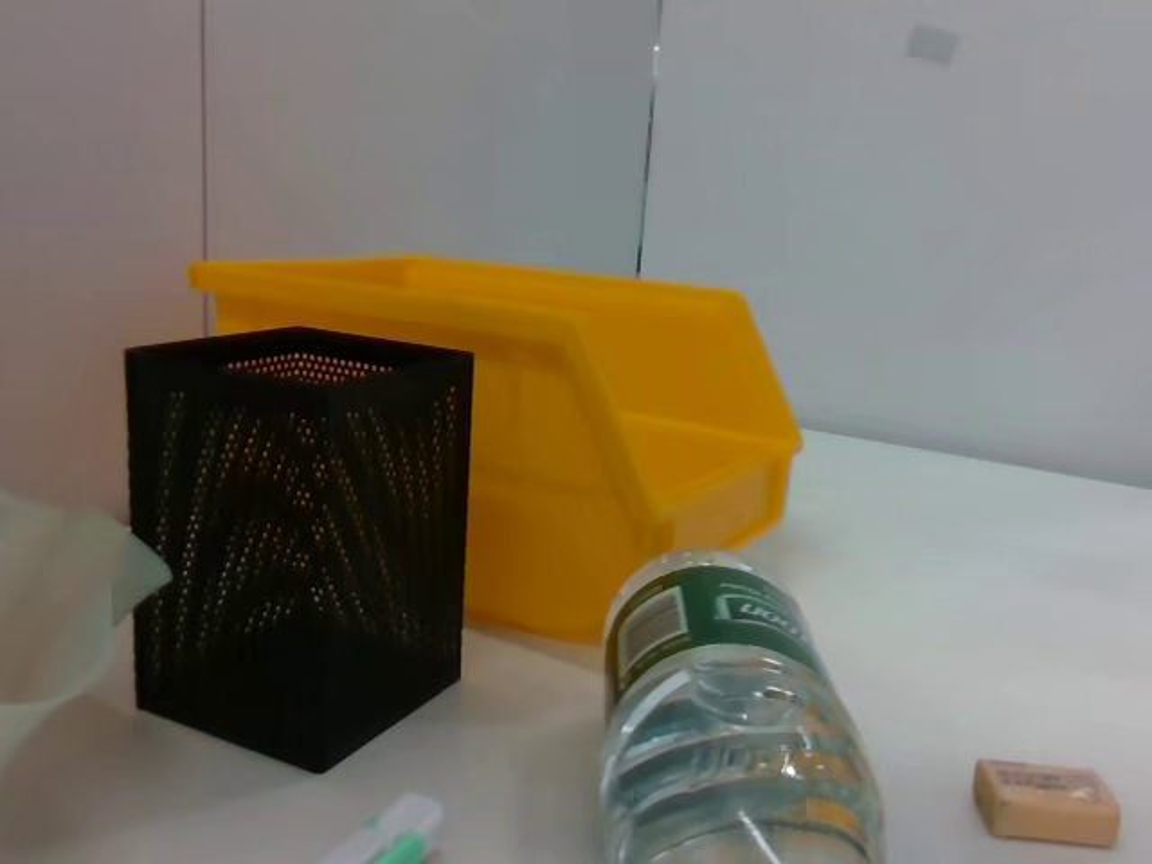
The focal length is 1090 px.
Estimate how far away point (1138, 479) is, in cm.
70.1
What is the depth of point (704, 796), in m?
0.21
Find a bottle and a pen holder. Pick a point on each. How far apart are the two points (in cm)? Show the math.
Bottle: at (733, 755), depth ≈ 22.0 cm
Pen holder: at (297, 458), depth ≈ 28.7 cm
Offset across the image ≈ 11.8 cm
Depth offset = 28.7 − 22.0 = 6.7 cm
Total distance = √(offset across the image² + depth offset²) = √(11.8² + 6.7²) = 13.6 cm
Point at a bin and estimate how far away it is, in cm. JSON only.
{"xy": [650, 360], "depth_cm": 48.6}
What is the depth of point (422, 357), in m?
0.34
